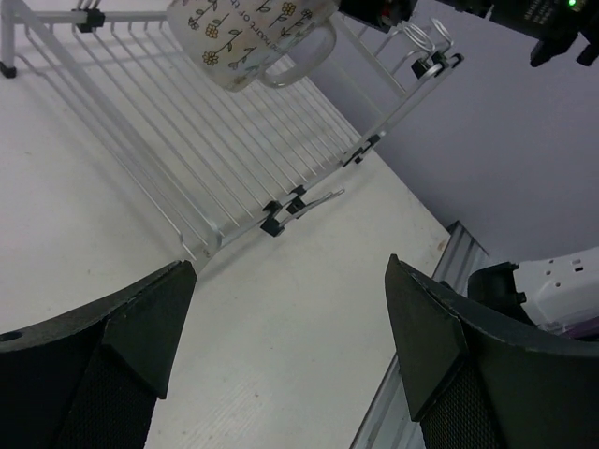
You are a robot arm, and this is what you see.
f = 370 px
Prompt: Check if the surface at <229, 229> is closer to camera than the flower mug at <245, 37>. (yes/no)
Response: no

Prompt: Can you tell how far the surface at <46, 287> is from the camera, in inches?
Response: It's 12 inches away.

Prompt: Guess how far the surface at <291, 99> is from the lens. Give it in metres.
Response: Roughly 0.66 metres.

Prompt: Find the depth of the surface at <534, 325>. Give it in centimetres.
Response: Approximately 42 centimetres.

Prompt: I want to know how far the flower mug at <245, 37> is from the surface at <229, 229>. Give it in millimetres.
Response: 225 millimetres

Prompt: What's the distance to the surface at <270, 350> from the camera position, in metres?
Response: 0.39 metres, roughly.

